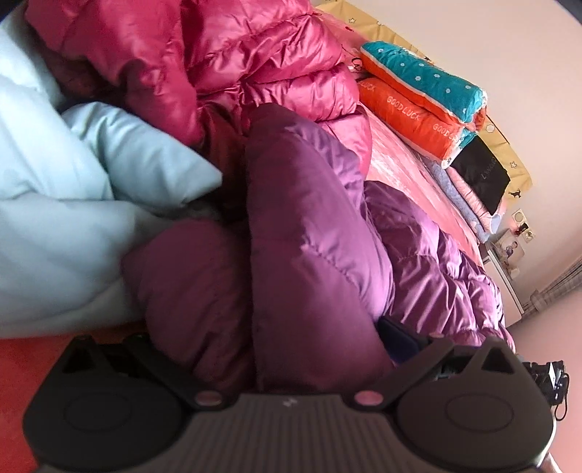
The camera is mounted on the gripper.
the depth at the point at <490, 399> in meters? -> Around 0.050 m.
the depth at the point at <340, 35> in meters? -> Around 1.018 m.
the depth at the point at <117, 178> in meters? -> Around 0.083 m.
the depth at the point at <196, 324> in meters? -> Around 0.079 m.
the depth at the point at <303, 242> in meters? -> Around 0.084 m.
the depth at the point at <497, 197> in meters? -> Around 1.079 m.
